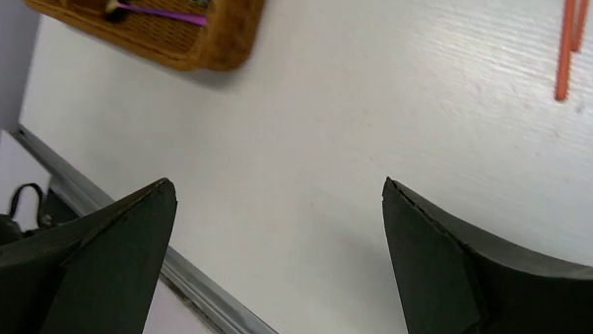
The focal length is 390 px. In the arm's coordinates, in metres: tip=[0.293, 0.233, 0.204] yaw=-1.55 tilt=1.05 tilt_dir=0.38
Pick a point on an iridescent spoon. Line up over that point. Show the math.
Iridescent spoon: at (113, 4)
Going straight down, the gripper lands at: (411, 179)
Gap right in the picture ~ -0.362 m
Gap up in the picture ~ 0.214 m
Picture right, in the arm's axes = (cos(yaw), sin(yaw)) = (cos(-1.55), sin(-1.55)) = (0.021, -1.000)
Picture up, in the arm's axes = (-sin(yaw), cos(yaw)) = (1.000, 0.021)
Move = gap right * picture right + gap up * picture up = -0.362 * (0.021, -1.000) + 0.214 * (1.000, 0.021) = (0.206, 0.366) m
Target = tip + move = (0.293, 0.233) + (0.206, 0.366) = (0.499, 0.599) m
Distance to move = sqrt(0.206**2 + 0.366**2) = 0.420 m
Already lined up (within 0.02 m)? 0.420 >= 0.02, so no
